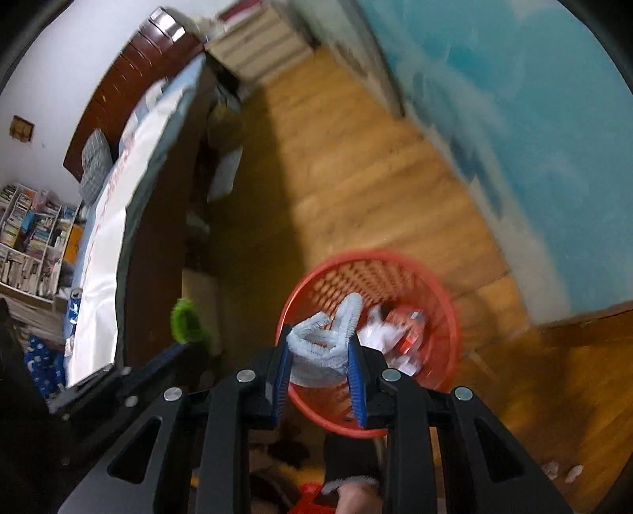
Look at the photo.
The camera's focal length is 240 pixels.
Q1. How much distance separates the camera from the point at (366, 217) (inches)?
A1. 24.9

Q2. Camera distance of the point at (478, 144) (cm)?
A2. 31.4

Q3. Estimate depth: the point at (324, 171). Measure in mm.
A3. 747

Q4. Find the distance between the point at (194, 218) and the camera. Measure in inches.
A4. 36.4

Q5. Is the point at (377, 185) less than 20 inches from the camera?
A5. no

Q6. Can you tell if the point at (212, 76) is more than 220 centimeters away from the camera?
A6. no

